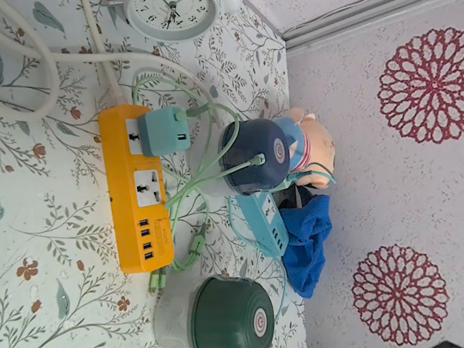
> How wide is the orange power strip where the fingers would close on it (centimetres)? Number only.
5.2
